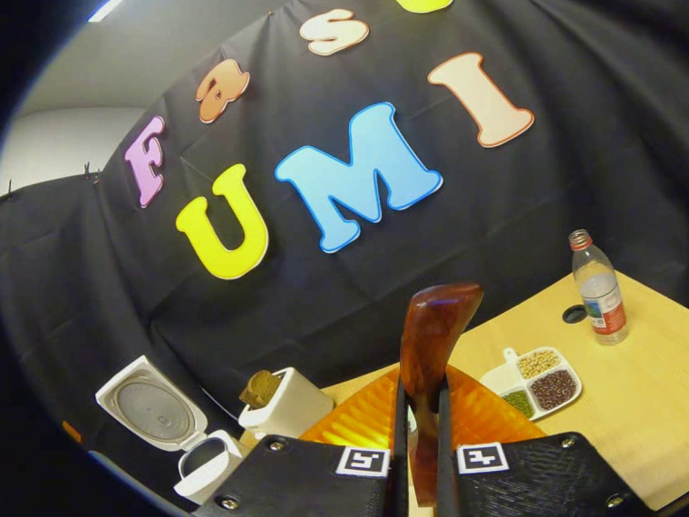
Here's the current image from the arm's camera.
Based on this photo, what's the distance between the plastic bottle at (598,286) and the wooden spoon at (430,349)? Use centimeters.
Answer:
Straight line: 34.4 centimeters.
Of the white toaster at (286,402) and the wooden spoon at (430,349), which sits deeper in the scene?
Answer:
The white toaster is more distant.
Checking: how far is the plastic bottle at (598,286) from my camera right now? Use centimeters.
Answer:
Around 27.1 centimeters.
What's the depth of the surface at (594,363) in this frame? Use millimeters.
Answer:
Approximately 289 millimeters.
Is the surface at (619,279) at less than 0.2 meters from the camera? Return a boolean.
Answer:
False
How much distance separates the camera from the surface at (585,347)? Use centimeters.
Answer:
32.9 centimeters.
